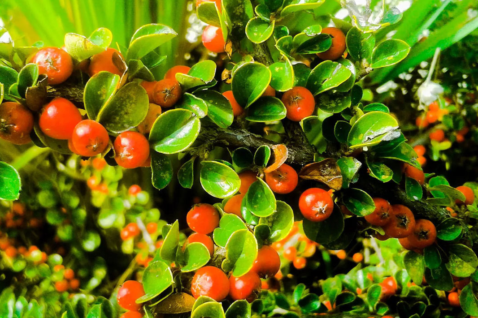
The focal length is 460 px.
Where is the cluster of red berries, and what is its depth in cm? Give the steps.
Position in the image: (215, 274)
Edge pixels: (187, 214), (256, 296)
Size in the image = √((256 − 187)² + (296 − 214)²) = 107 px
True size ≈ 2.0 cm
Depth = focal length × true size / size in the image = 460 × 2.0 / 107 = 8.6 cm
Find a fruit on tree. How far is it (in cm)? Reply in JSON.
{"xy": [12, 122], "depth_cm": 7.4}
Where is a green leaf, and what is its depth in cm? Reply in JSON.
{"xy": [372, 129], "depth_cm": 8.6}
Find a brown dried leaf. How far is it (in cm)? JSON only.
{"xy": [323, 173], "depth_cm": 8.6}
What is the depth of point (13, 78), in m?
0.08
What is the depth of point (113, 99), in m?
0.08
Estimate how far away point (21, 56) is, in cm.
8.2
